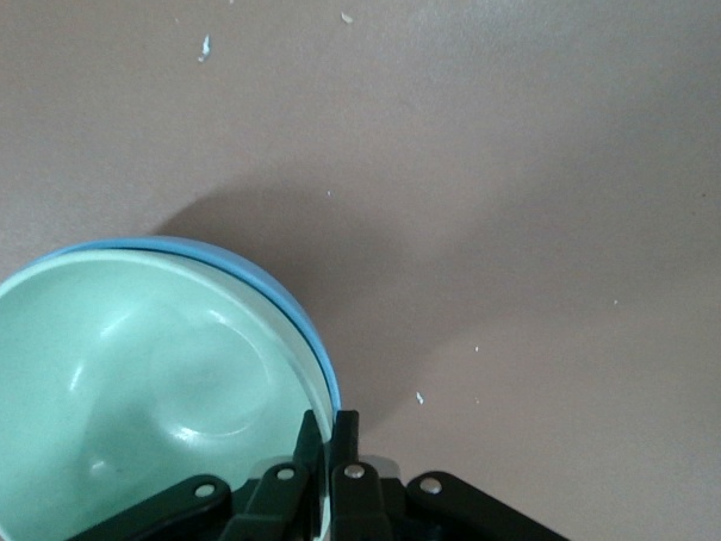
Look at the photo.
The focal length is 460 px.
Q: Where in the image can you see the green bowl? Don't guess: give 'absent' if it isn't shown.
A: (x=132, y=385)
